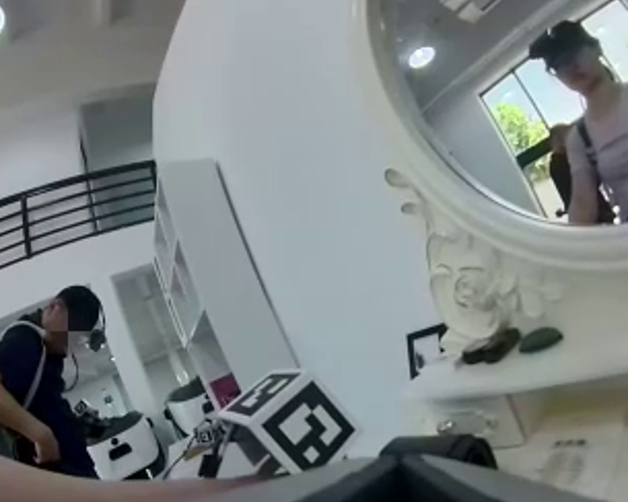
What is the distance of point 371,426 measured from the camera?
83.3cm

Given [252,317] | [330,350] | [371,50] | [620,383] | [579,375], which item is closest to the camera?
[579,375]

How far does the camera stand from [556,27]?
26.2 centimetres

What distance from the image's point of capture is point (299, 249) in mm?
946

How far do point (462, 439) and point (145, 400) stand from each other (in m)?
3.18

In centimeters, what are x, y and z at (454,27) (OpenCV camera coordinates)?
(17.9, -33.1, 37.6)

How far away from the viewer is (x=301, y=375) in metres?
0.21

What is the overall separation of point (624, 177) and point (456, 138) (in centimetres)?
23.3

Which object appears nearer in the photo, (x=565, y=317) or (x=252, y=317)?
(x=565, y=317)

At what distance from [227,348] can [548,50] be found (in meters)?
1.22

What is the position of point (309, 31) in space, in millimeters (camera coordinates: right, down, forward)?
(-34, -522, 694)

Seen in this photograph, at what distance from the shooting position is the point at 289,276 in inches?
41.59

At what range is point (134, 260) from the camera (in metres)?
3.06

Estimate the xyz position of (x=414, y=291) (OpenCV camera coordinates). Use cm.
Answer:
(19.1, 7.6, 57.0)

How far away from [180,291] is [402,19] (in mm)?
1570

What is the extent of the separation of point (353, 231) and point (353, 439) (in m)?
0.54

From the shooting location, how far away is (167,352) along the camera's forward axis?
298.8 centimetres

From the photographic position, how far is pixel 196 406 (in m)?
2.13

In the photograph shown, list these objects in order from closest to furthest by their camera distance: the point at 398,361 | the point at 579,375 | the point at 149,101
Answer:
the point at 579,375 < the point at 398,361 < the point at 149,101

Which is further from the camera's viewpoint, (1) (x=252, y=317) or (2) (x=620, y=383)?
(1) (x=252, y=317)

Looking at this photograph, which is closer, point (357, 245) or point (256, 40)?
point (357, 245)

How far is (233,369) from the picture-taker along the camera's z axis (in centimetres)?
111.9

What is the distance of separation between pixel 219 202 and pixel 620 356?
1410 millimetres
